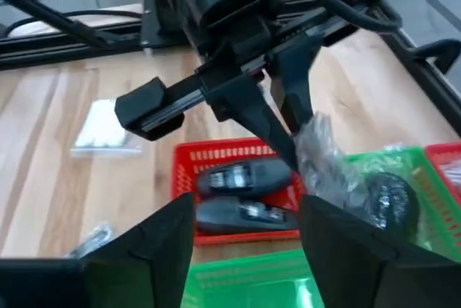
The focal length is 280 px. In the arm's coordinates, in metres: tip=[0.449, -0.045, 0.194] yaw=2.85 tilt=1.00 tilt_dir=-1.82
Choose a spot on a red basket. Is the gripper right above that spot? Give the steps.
Red basket: at (198, 155)
Where the gripper would land: (247, 297)
Error right in the picture ≈ -0.048 m
Error up in the picture ≈ 0.143 m
Picture right, in the arm's axes = (cos(yaw), sin(yaw)) = (cos(2.85), sin(2.85)) = (-0.958, 0.287)
Picture up, in the arm's axes = (-sin(yaw), cos(yaw)) = (-0.287, -0.958)
Move = error right × picture right + error up × picture up = -0.048 × (-0.958, 0.287) + 0.143 × (-0.287, -0.958) = (0.005, -0.151) m
Target = tip + move = (0.449, -0.045) + (0.005, -0.151) = (0.454, -0.196) m
Length of the move = √(0.005² + (-0.151)²) = 0.151 m
Lined up (within 0.02 m)? 0.151 ≥ 0.02, so no
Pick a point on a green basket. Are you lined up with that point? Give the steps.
Green basket: at (266, 281)
Where the gripper would land: (247, 297)
Error right in the picture ≈ 0.020 m
Error up in the picture ≈ 0.013 m
Picture right, in the arm's axes = (cos(yaw), sin(yaw)) = (cos(2.85), sin(2.85)) = (-0.958, 0.287)
Picture up, in the arm's axes = (-sin(yaw), cos(yaw)) = (-0.287, -0.958)
Move = error right × picture right + error up × picture up = 0.020 × (-0.958, 0.287) + 0.013 × (-0.287, -0.958) = (-0.023, -0.007) m
Target = tip + move = (0.449, -0.045) + (-0.023, -0.007) = (0.426, -0.052) m
Length of the move = √((-0.023)² + (-0.007)²) = 0.024 m
Lined up (within 0.02 m)? 0.024 ≥ 0.02, so no
